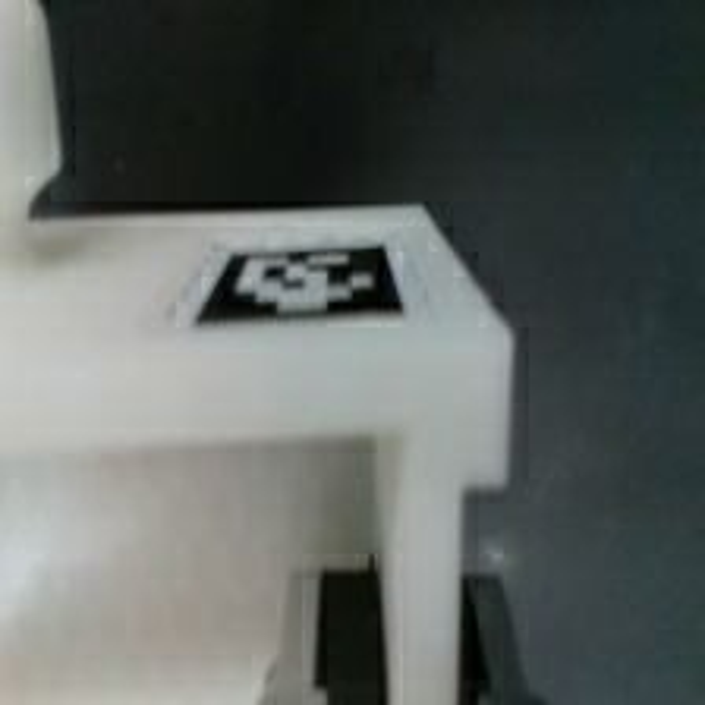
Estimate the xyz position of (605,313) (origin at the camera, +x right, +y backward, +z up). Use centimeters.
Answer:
(6.7, -13.5, 0.5)

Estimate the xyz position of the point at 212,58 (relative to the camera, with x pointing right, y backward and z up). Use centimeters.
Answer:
(-3.4, -11.8, 3.8)

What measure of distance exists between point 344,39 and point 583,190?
0.213 feet

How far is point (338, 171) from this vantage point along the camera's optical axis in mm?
125

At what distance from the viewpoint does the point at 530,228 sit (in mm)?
130

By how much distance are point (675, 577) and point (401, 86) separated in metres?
0.12

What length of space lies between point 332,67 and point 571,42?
0.06 m

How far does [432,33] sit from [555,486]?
3.16 inches

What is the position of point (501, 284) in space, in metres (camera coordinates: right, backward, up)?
(0.038, -0.132, 0.009)

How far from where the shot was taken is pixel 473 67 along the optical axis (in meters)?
0.12

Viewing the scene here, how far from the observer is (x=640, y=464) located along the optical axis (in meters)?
0.14

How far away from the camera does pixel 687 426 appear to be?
14.3 cm

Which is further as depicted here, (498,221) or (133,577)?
(498,221)

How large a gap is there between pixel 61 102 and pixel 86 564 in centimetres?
6.5

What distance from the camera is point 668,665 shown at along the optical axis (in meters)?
0.16

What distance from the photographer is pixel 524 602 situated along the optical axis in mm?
152

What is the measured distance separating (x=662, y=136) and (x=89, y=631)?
145 mm

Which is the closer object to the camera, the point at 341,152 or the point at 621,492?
the point at 341,152

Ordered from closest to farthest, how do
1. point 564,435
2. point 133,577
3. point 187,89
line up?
point 133,577, point 187,89, point 564,435

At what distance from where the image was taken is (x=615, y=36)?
0.399 ft

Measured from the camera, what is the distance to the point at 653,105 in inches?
4.93

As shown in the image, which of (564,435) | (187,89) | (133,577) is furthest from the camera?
(564,435)

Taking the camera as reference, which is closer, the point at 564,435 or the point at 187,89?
the point at 187,89
